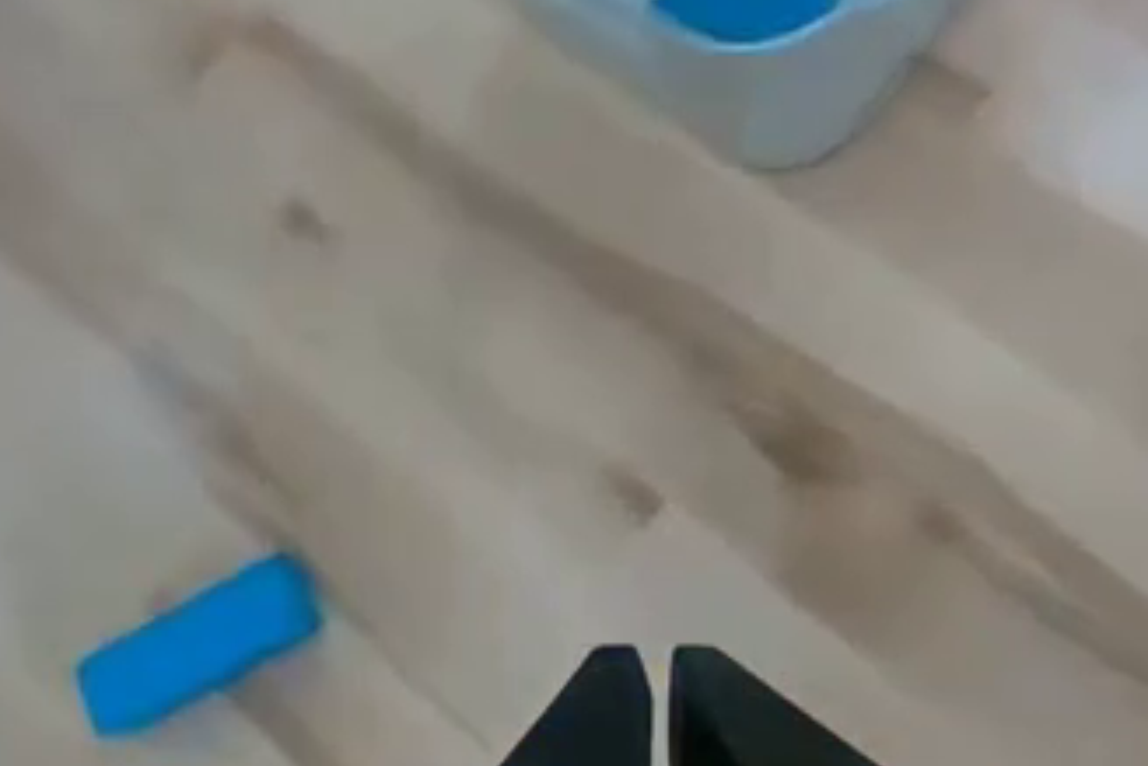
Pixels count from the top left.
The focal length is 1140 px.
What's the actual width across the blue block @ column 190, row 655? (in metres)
Something like 0.027 m.
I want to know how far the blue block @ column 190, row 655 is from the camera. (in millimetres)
335 mm or so.
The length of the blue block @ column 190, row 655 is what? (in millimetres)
I'd put the blue block @ column 190, row 655 at 78 mm.
